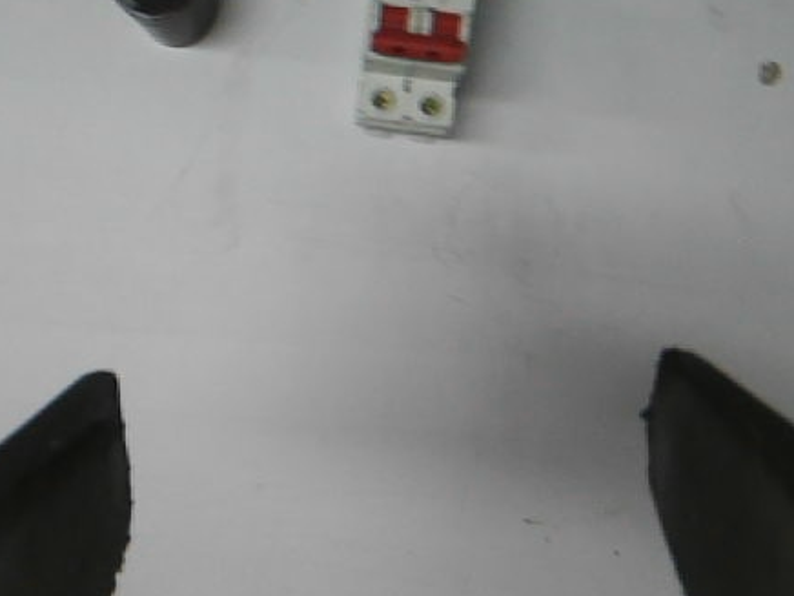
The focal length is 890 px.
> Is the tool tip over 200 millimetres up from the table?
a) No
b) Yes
b
